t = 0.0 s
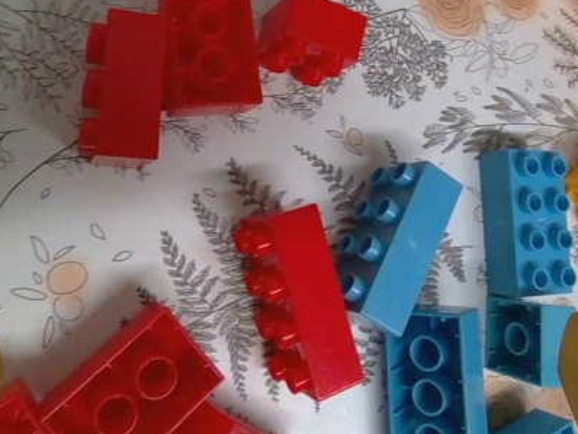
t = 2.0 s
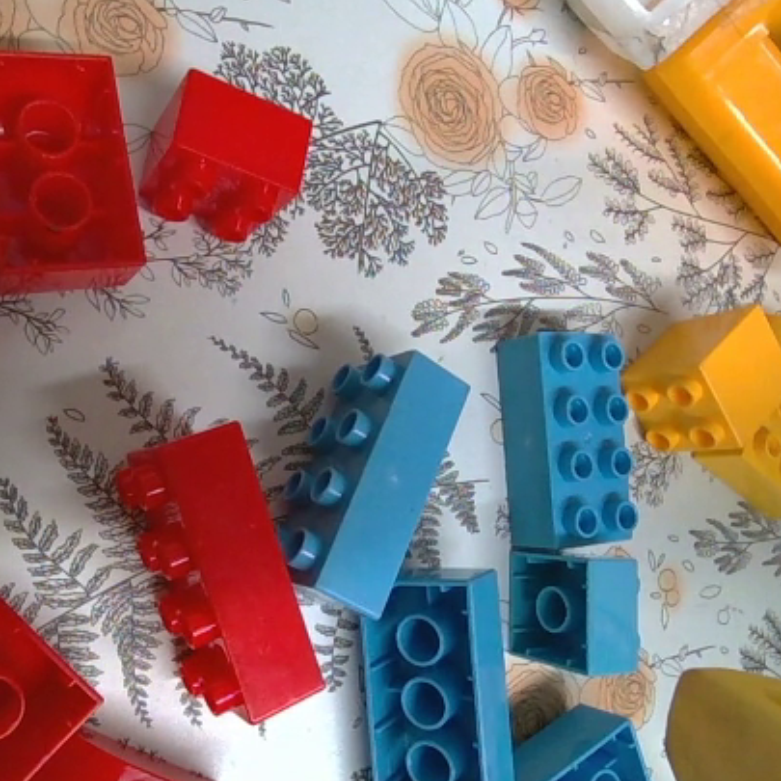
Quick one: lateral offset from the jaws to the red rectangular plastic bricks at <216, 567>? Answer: Left 16 mm
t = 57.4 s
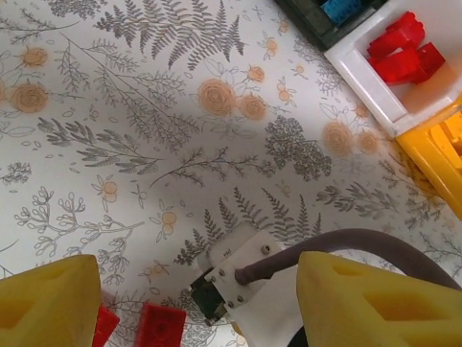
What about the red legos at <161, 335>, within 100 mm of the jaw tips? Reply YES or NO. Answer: NO
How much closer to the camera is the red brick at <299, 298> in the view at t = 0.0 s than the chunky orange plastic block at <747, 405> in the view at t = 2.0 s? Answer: 47 mm
